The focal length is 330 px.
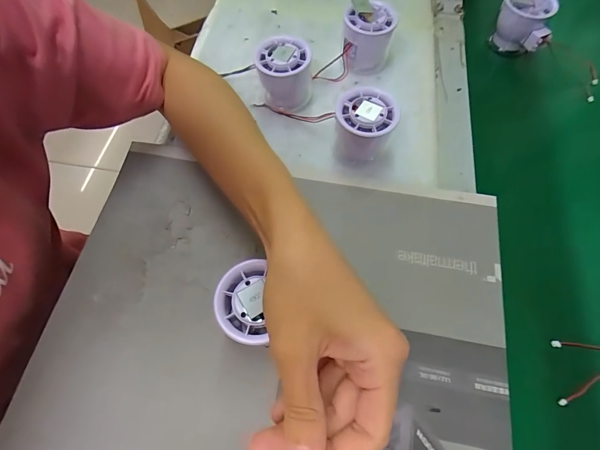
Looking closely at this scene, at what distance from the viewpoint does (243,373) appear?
0.877 ft

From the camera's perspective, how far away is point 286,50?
13.06 inches

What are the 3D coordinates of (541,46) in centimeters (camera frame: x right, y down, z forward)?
(29.2, -21.5, 40.4)

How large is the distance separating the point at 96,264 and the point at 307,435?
242mm

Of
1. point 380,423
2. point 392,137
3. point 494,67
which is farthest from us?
point 494,67

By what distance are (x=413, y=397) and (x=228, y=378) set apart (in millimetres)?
143

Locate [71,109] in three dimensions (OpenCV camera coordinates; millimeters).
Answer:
(-185, -94, 271)

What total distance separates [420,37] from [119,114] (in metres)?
0.38

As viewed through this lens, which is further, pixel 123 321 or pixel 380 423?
pixel 123 321

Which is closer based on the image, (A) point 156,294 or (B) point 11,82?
(B) point 11,82

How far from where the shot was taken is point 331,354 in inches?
6.59

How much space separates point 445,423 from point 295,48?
0.35 m

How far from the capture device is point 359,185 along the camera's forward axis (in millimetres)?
328

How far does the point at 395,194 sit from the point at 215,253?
179mm

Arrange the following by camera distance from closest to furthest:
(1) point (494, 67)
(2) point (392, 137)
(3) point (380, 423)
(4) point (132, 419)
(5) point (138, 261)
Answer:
(3) point (380, 423) → (4) point (132, 419) → (5) point (138, 261) → (2) point (392, 137) → (1) point (494, 67)

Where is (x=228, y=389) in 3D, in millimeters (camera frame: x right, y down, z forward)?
(-57, 130, 264)

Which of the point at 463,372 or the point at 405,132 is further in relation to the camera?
the point at 405,132

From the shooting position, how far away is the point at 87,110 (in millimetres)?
276

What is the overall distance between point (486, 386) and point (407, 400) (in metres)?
0.06

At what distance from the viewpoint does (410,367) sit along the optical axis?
10.10 inches

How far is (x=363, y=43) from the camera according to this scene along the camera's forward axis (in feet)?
1.19

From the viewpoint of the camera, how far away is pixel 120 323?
27.2cm

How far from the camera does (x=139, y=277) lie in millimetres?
286
